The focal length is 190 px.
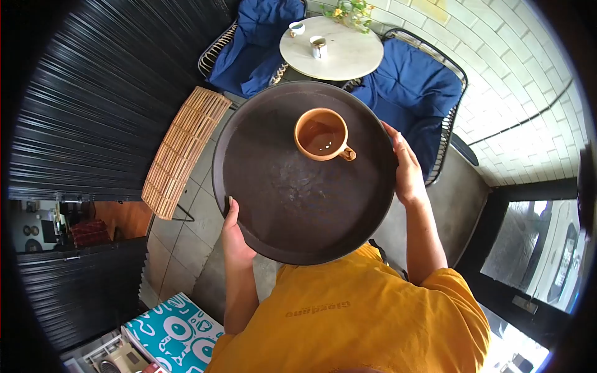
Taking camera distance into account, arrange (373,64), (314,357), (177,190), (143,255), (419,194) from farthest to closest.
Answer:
(143,255) > (177,190) > (373,64) > (419,194) > (314,357)

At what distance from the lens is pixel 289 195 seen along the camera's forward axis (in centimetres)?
35.5

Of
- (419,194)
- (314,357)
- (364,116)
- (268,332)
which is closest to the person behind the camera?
(314,357)

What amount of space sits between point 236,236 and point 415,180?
33.3 cm

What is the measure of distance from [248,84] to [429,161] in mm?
1151

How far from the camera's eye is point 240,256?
0.34 metres

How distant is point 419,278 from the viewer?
31.3 centimetres

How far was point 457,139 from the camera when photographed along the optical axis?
3.720 ft

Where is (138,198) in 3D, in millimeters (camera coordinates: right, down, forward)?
(-1431, 54, 1228)

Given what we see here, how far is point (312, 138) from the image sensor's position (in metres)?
0.32

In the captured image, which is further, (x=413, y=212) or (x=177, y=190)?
(x=177, y=190)

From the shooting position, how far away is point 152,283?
1.51 meters

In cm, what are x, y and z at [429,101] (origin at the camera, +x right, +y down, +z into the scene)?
(73.7, -52.3, 82.1)

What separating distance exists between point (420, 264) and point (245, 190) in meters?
0.38

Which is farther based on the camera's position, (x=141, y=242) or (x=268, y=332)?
(x=141, y=242)

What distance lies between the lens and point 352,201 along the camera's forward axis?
0.34 metres

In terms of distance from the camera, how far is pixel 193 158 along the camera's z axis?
45.37 inches

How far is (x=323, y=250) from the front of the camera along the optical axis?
355mm

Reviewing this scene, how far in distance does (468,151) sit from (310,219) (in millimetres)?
1660

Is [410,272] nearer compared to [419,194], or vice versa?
[419,194]

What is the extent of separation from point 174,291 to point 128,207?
1178mm

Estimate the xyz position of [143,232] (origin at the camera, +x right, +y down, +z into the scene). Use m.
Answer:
(-1.782, 0.452, 1.577)

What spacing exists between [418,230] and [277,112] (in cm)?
34.5
